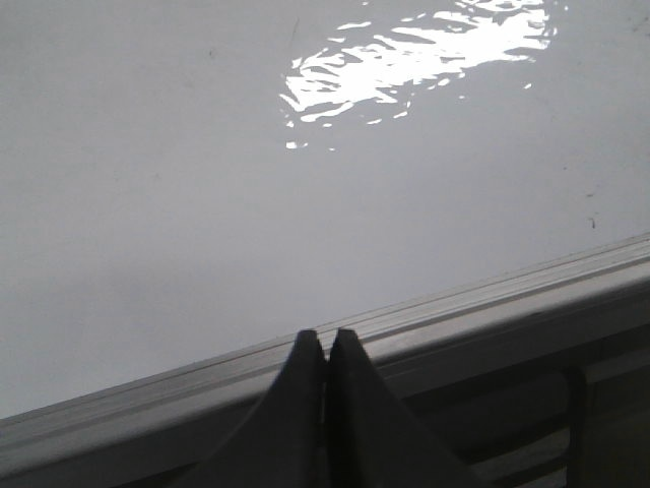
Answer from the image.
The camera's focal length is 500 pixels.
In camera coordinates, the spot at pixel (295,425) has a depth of 75 mm.
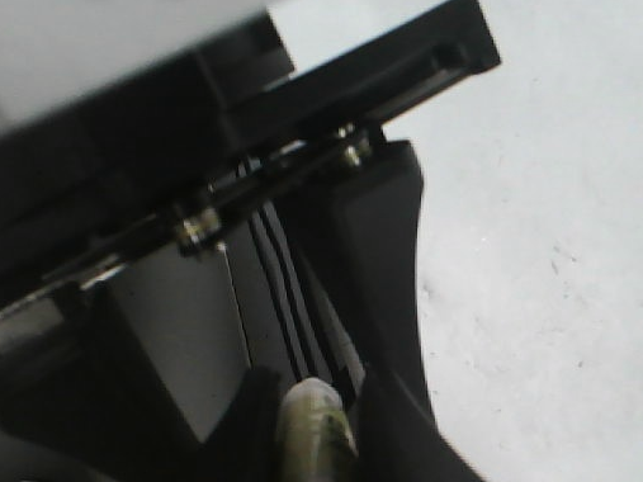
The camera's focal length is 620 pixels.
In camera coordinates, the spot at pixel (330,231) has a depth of 135 mm.
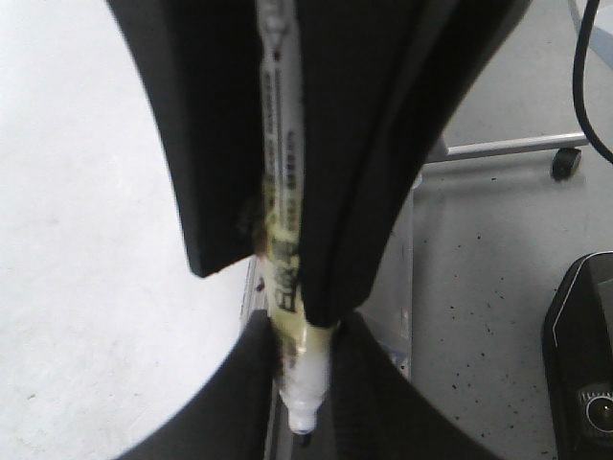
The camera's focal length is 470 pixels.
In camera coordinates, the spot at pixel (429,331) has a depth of 940 mm.
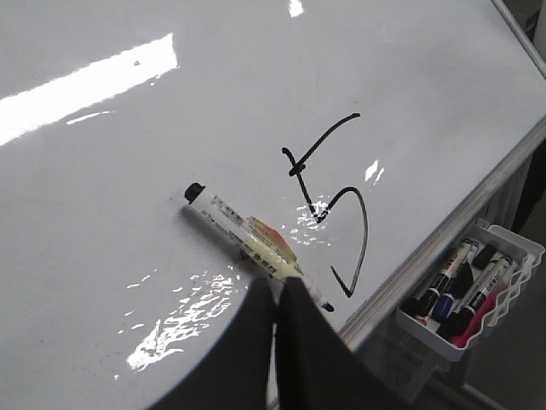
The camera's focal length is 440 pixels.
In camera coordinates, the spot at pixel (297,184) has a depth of 346 mm.
